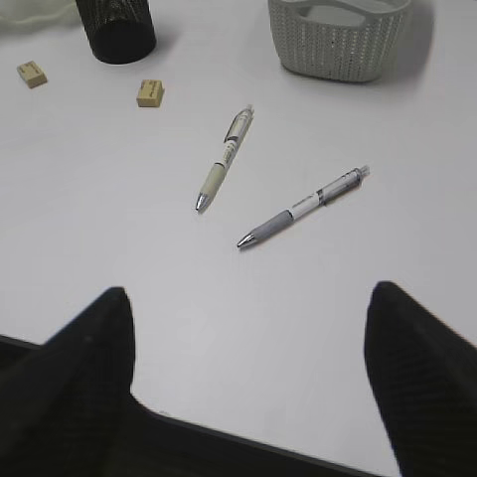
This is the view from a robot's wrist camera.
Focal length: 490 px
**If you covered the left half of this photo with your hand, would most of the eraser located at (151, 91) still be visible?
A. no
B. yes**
A

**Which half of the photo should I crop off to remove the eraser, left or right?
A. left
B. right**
A

